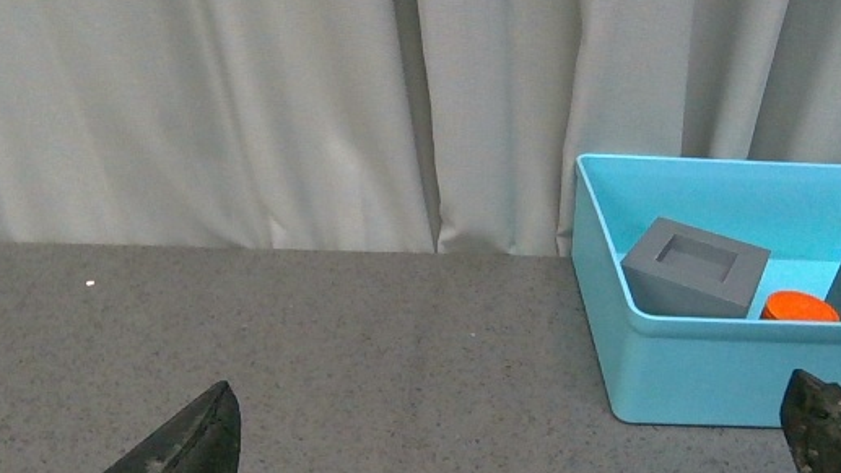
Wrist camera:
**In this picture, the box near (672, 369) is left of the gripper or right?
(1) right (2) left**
1

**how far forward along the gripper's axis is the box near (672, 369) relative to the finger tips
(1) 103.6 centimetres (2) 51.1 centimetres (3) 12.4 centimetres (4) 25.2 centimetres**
4

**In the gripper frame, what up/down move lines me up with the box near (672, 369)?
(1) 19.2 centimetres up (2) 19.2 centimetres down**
2

